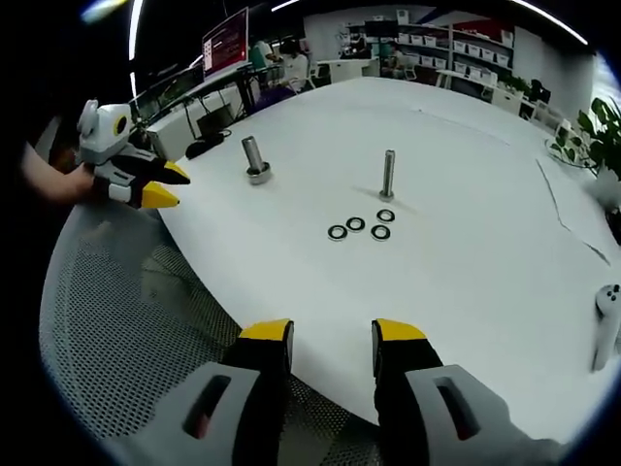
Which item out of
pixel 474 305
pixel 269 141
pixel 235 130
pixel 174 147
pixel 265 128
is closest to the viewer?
pixel 474 305

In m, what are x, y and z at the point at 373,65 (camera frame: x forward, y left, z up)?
(2.912, -0.956, 3.218)

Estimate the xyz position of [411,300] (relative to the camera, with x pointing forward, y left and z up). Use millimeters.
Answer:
(149, -72, -56)

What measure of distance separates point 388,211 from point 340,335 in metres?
0.137

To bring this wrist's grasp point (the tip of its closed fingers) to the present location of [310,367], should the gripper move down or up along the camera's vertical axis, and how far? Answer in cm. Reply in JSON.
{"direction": "down", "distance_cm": 4.4}

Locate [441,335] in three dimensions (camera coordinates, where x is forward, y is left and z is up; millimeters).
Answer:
(125, -92, -81)

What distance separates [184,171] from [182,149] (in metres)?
1.760

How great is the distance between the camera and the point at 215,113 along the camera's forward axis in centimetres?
155.5

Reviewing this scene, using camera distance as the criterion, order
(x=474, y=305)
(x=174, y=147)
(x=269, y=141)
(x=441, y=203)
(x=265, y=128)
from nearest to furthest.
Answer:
(x=474, y=305) → (x=441, y=203) → (x=269, y=141) → (x=265, y=128) → (x=174, y=147)

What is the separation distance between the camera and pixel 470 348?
111 millimetres

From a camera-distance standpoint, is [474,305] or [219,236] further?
[219,236]

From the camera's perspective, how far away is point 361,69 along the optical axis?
9.303ft

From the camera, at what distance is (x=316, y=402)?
11.1 cm

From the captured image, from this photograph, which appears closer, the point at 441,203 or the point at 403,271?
the point at 403,271

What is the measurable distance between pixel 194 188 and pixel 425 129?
18.39 inches

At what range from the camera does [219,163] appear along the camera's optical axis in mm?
358

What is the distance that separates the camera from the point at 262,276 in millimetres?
183

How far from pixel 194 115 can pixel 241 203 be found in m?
1.963

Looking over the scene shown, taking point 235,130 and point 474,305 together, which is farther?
point 235,130

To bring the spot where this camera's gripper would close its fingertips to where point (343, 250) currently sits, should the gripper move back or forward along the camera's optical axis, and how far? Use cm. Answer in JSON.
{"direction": "forward", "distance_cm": 6.2}

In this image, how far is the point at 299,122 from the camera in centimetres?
43.3

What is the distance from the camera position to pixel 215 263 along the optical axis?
7.83 inches

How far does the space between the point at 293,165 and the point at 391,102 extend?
41.8 centimetres

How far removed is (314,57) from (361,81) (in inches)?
182.17

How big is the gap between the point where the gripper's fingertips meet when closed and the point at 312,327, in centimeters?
3.3

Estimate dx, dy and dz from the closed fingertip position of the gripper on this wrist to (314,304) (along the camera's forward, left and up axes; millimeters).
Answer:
(32, 18, -4)

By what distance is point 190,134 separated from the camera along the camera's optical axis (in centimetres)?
154.3
